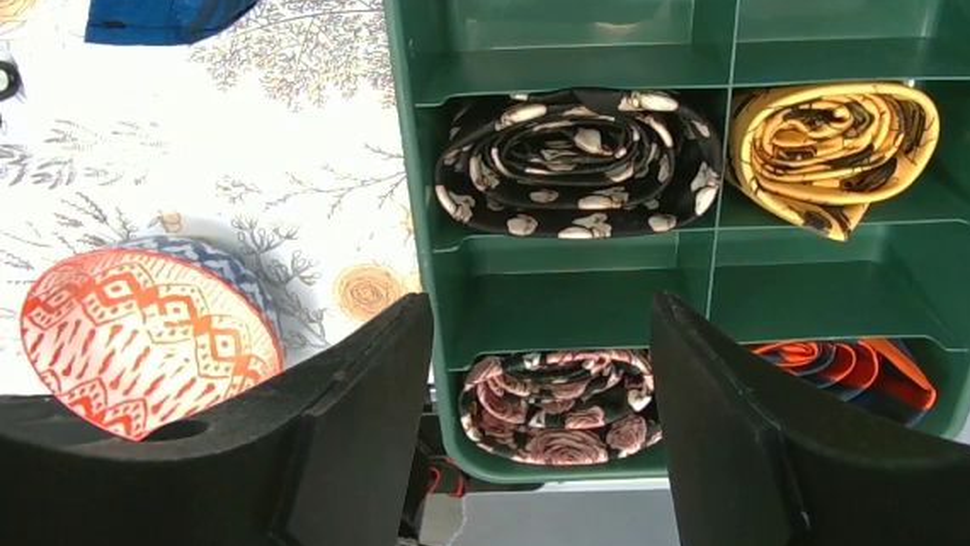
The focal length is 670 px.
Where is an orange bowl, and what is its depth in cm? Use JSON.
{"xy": [142, 341], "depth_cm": 31.8}
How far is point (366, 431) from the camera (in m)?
0.094
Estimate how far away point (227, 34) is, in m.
0.297
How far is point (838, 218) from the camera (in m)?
0.264
